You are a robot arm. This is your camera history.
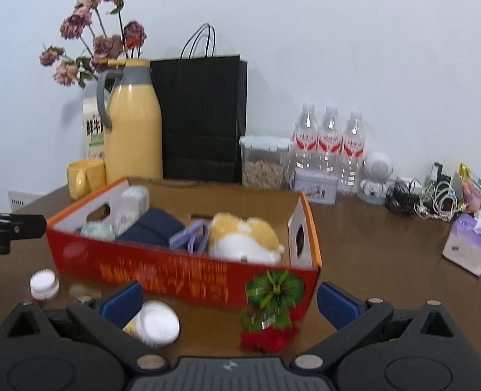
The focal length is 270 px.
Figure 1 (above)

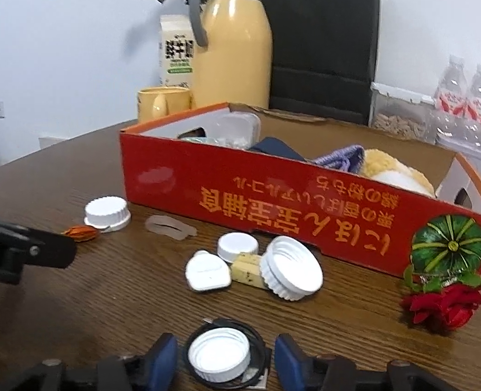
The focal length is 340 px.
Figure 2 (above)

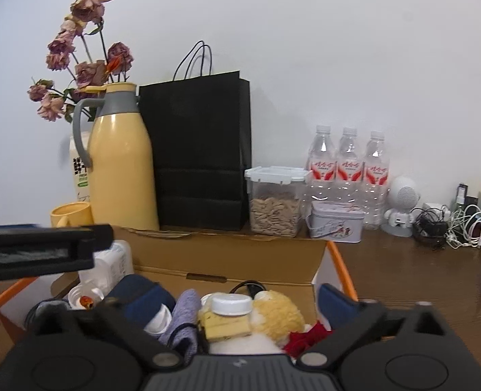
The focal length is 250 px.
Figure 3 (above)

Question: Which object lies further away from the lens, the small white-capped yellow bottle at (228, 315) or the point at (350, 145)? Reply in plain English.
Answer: The point at (350, 145), it's more distant.

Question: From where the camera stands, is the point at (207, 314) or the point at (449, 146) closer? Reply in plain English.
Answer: The point at (207, 314), I think.

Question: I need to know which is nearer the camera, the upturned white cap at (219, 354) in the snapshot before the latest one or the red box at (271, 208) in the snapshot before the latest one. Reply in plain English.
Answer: The upturned white cap is in front.

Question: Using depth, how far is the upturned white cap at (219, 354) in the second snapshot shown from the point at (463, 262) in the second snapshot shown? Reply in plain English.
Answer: About 0.185 metres.

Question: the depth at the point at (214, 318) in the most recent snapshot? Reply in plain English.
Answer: The camera is 0.158 metres from the point at (214, 318) in the most recent snapshot.

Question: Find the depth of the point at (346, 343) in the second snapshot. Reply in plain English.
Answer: Roughly 0.175 metres from the viewpoint.

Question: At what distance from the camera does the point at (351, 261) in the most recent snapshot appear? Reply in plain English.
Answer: Looks like 0.391 metres.

